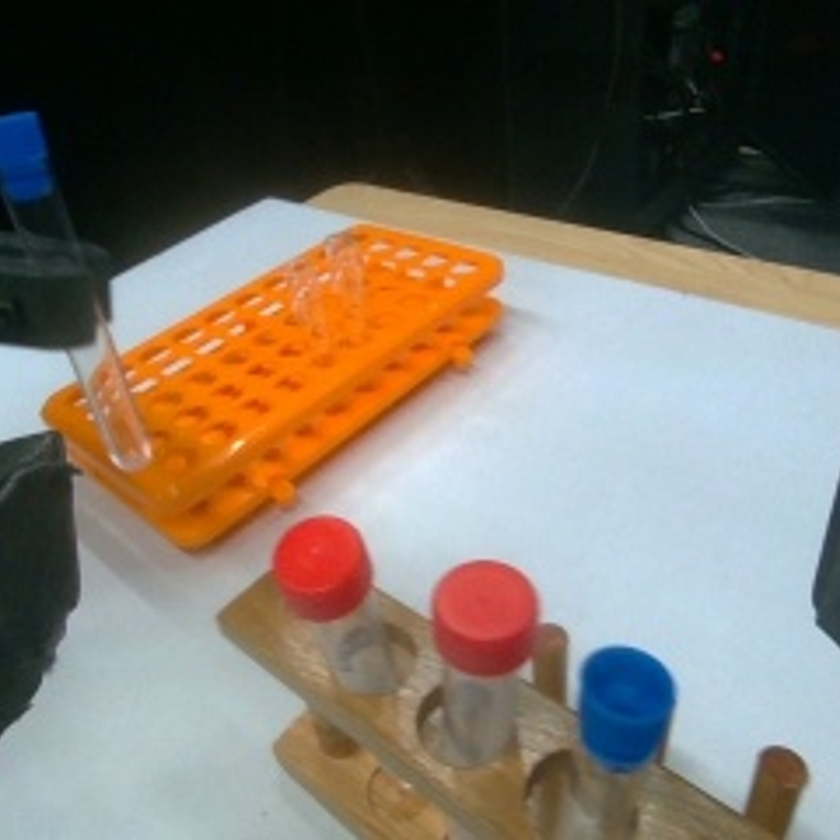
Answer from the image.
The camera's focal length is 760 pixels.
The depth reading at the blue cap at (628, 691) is 13.4 centimetres.
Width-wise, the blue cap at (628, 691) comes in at 1.5 centimetres.
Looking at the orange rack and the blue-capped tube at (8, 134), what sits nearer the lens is the blue-capped tube.
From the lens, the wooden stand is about 25.0 centimetres away.
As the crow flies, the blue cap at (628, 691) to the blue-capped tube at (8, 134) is 19.6 centimetres.
